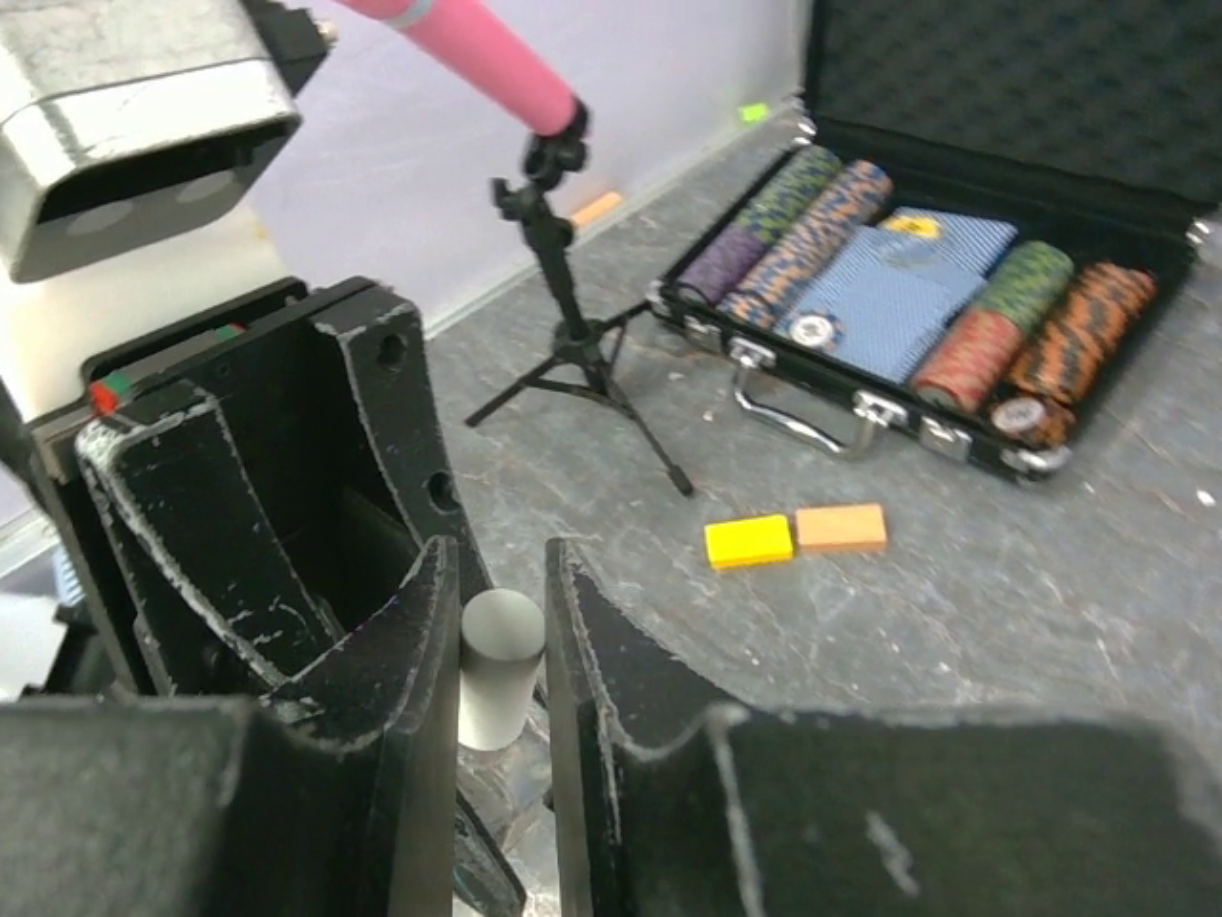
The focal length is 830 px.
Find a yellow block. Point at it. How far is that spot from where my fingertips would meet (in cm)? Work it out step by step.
Where the fingertips would meet: at (506, 554), depth ≈ 15.0 cm
Yellow block: at (747, 543), depth ≈ 51.5 cm
Ahead = object depth − fingertip depth = 51.5 − 15.0 = 36.5 cm
Right of the fingertips ≈ 14.7 cm
Down from the fingertips ≈ 3.4 cm
Distance = √(ahead² + right² + down²) = √(36.5² + 14.7² + 3.4²) = 39.5 cm
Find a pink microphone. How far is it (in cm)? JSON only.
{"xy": [516, 85], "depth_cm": 42.0}
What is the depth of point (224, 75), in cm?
11.7
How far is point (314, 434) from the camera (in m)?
0.176
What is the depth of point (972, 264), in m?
0.563
